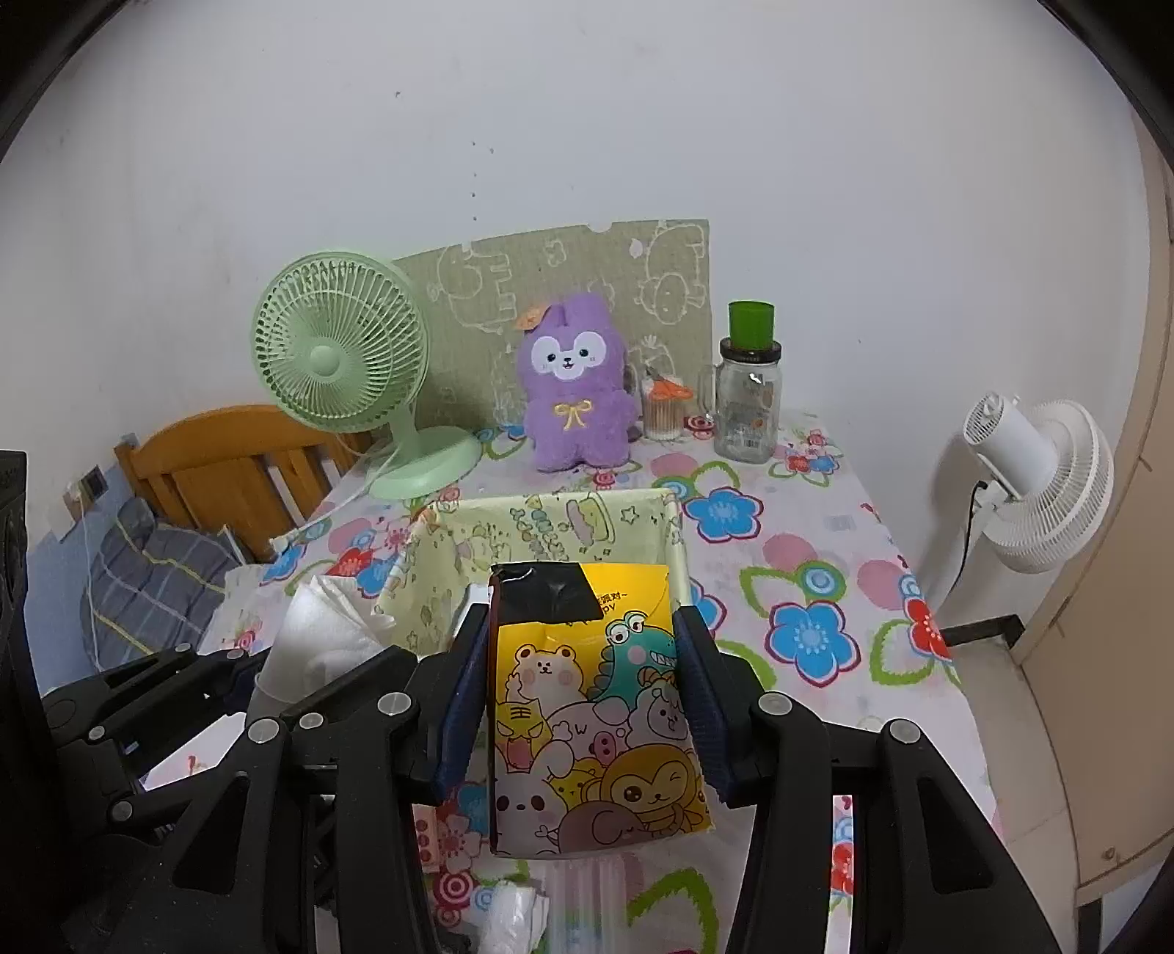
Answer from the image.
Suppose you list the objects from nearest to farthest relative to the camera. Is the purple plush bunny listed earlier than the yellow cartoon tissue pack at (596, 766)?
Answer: No.
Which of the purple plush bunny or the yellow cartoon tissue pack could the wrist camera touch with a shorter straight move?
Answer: The yellow cartoon tissue pack.
